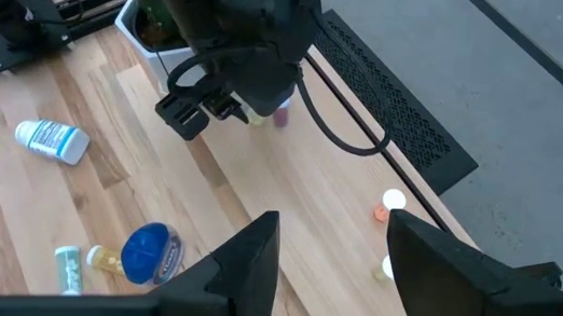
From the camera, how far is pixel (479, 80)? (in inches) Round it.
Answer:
Approx. 63 inches.
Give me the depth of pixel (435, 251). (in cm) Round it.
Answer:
Approx. 7 centimetres.
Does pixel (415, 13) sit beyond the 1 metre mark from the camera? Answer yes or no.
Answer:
Yes.
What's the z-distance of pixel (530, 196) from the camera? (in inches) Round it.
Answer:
Approx. 53 inches.
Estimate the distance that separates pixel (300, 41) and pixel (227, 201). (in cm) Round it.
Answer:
Approx. 29 centimetres.
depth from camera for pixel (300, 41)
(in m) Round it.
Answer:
Approx. 0.28 metres.
